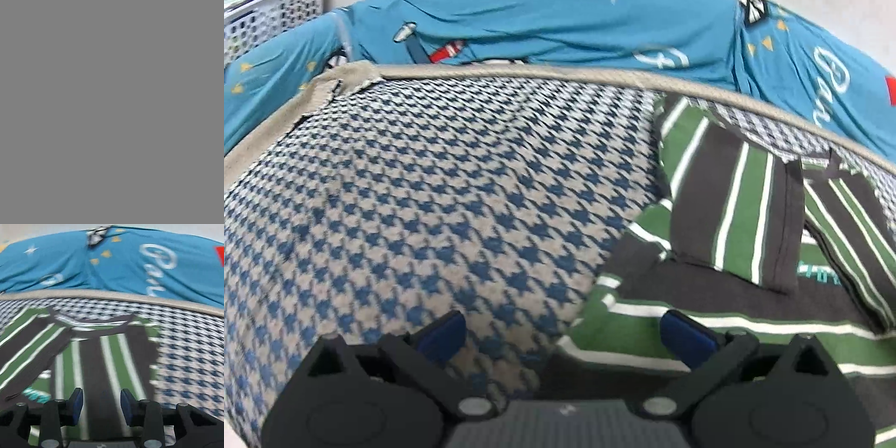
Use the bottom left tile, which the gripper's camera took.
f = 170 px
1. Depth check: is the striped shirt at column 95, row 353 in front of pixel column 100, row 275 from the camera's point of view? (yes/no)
Yes
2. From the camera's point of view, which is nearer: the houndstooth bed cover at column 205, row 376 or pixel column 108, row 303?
The houndstooth bed cover at column 205, row 376
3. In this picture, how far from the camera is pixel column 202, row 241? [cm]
About 34.1 centimeters
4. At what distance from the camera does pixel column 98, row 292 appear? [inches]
About 16.5 inches
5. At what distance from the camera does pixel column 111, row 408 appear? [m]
About 0.195 meters
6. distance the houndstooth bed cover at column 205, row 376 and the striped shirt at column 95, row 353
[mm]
About 172 millimeters
